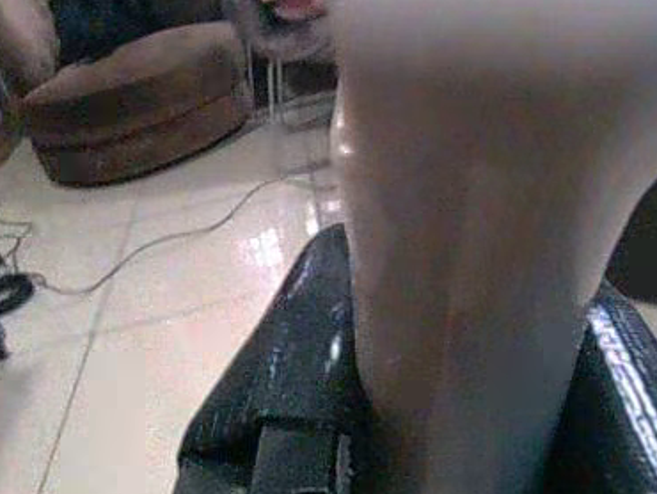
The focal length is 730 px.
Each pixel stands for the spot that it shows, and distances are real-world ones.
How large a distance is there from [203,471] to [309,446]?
0.037 ft

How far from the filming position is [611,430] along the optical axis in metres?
0.06

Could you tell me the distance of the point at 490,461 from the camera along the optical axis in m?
0.07

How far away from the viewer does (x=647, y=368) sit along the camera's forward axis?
68 mm

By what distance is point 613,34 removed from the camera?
0.190 ft

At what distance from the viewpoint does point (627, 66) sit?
5.9cm

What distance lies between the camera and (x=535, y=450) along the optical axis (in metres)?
0.07

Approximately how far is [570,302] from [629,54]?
22 millimetres

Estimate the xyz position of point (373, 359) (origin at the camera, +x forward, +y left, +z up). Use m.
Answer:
(0.064, -0.004, -0.010)

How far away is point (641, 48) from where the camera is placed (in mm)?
59

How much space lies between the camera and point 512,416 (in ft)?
0.20

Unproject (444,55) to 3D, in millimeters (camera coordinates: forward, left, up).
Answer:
(59, -10, 16)

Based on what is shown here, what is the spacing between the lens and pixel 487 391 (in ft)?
0.20

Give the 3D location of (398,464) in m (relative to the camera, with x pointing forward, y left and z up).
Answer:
(0.067, -0.007, -0.020)
